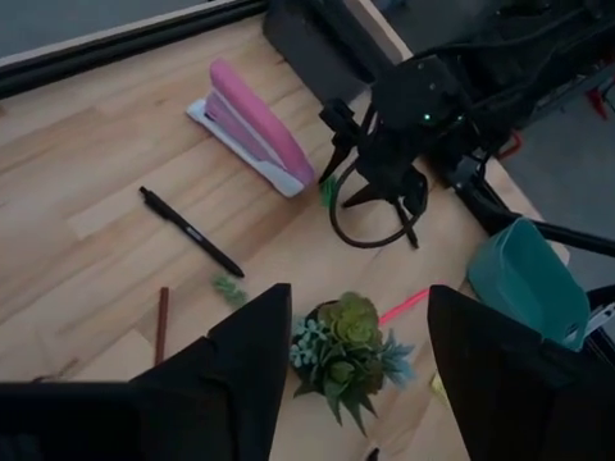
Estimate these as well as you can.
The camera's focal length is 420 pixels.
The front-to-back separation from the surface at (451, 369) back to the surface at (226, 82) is 37.6 centimeters.
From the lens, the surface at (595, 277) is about 251.3 centimeters away.
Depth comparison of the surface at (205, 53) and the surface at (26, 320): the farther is the surface at (205, 53).
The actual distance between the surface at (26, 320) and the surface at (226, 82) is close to 30.1 centimeters.
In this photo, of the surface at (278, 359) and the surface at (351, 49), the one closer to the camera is the surface at (278, 359).
